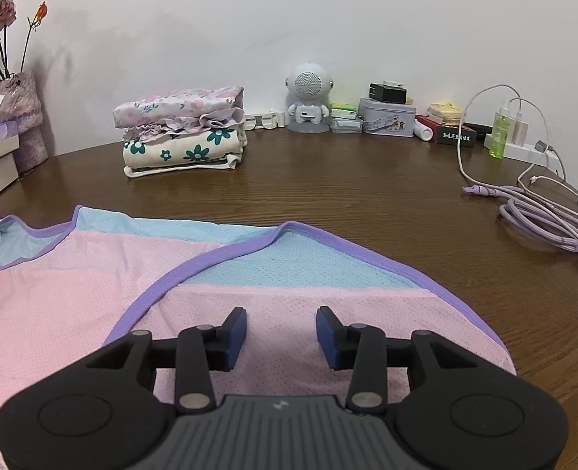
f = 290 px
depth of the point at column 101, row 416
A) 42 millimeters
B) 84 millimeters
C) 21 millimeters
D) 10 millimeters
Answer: A
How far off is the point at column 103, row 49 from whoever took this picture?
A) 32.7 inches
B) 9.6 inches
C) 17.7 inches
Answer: C
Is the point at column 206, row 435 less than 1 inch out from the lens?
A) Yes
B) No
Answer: B
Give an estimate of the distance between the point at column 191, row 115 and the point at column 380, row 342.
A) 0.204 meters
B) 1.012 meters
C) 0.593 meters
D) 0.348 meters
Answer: D
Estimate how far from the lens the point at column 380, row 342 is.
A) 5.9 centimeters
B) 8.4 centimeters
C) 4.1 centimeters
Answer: B
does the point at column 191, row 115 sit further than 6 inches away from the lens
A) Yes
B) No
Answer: A
